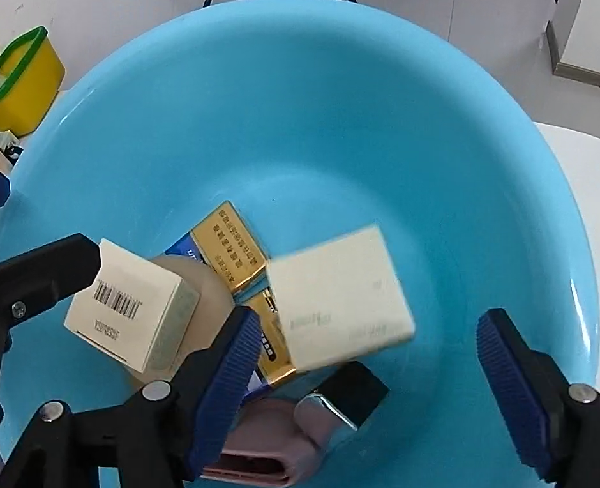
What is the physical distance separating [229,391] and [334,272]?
0.10 metres

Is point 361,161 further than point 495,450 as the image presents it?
Yes

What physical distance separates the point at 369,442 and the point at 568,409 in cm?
16.0

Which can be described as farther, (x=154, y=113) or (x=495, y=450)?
(x=154, y=113)

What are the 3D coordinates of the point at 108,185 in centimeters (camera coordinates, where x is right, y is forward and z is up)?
(-12.5, 23.0, 3.4)

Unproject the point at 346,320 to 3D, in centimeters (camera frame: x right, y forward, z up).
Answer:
(2.1, 17.7, -3.5)

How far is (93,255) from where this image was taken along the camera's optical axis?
0.406ft

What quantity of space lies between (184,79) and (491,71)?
1.43 meters

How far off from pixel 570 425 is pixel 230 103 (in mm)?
217

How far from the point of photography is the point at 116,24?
83.4 cm

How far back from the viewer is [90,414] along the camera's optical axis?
2.99 inches

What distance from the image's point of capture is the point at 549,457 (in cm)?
5.8

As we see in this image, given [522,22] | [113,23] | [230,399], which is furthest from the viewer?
[522,22]

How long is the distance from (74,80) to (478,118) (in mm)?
959

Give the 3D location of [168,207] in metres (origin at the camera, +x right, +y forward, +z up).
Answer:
(-0.093, 0.263, 0.024)

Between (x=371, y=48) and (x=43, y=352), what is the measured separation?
9.81 inches

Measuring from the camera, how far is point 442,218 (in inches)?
7.12

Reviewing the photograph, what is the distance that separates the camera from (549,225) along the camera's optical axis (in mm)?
109

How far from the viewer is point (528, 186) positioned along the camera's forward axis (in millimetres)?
116

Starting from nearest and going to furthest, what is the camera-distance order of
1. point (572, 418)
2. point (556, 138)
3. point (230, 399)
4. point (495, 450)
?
1. point (572, 418)
2. point (230, 399)
3. point (495, 450)
4. point (556, 138)

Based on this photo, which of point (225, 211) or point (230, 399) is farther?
point (225, 211)

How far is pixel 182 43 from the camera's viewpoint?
18.7cm

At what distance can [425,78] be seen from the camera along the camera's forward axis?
0.14 meters
